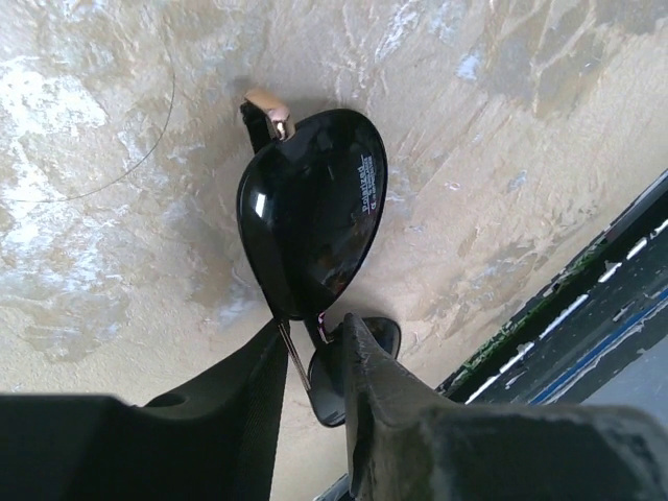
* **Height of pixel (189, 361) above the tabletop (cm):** 0.0
